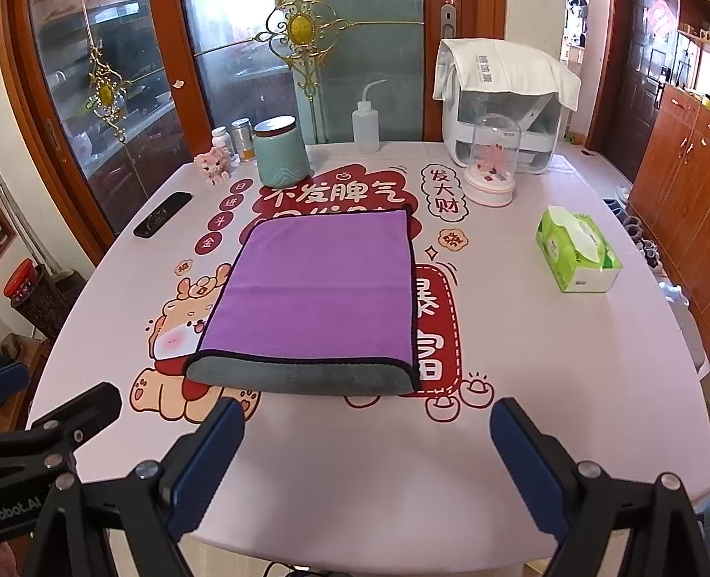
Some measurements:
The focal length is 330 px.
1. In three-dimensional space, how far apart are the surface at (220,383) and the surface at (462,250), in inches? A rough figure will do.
16 inches.
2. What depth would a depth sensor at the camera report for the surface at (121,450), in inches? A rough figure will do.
12 inches.
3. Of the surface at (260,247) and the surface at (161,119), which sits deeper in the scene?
The surface at (161,119).
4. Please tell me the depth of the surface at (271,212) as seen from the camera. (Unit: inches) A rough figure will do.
25 inches.
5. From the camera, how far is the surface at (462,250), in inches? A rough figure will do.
20 inches.
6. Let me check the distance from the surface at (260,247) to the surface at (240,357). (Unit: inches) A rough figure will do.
9 inches.
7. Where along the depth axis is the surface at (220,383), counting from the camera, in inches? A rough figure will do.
15 inches.
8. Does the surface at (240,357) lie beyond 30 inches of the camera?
No.
